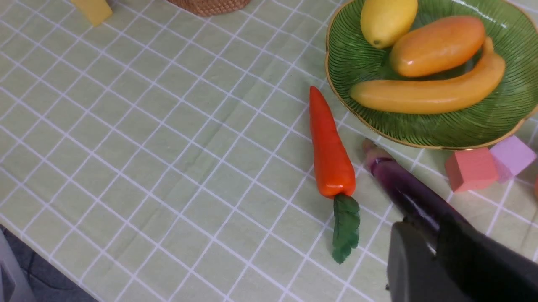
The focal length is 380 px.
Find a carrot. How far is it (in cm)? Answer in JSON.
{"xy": [333, 168], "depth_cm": 40.3}
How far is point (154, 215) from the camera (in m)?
0.437
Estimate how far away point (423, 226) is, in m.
0.378
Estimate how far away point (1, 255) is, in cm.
49.0
